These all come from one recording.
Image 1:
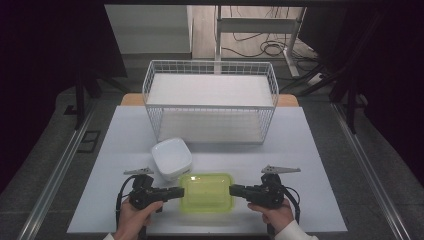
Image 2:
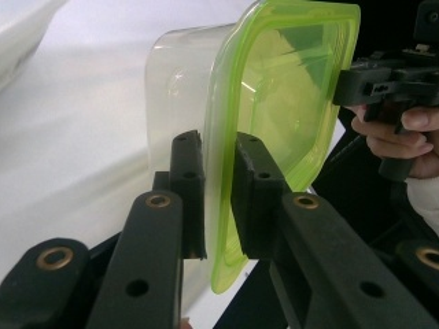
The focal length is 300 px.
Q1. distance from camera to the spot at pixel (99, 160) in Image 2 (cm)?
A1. 17.1 cm

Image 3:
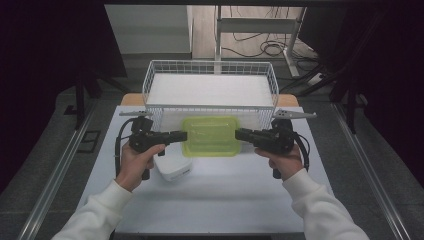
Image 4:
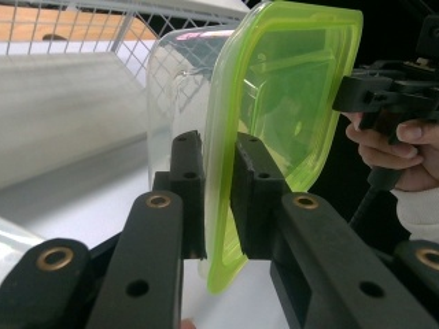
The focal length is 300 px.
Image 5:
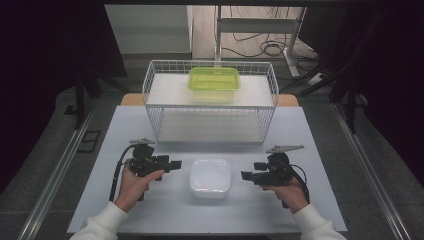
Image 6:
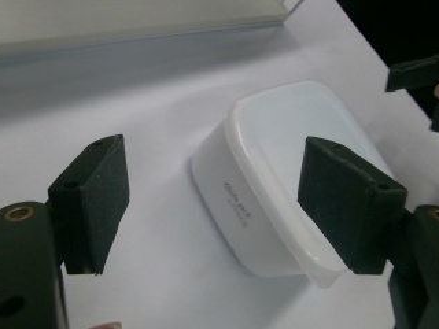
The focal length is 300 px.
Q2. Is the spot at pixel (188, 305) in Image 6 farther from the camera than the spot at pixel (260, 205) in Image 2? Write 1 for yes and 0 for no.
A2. 1

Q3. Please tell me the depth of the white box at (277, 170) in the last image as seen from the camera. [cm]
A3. 16.5 cm

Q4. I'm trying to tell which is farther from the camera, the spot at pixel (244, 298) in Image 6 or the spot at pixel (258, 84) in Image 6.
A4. the spot at pixel (258, 84) in Image 6

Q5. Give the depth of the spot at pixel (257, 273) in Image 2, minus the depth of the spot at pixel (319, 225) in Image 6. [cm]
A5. 13.1 cm

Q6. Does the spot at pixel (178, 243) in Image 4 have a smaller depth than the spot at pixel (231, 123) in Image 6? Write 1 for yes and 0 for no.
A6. 1

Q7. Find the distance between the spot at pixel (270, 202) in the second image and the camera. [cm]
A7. 8.4 cm

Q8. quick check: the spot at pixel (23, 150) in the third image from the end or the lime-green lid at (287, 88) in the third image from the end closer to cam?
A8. the lime-green lid at (287, 88) in the third image from the end

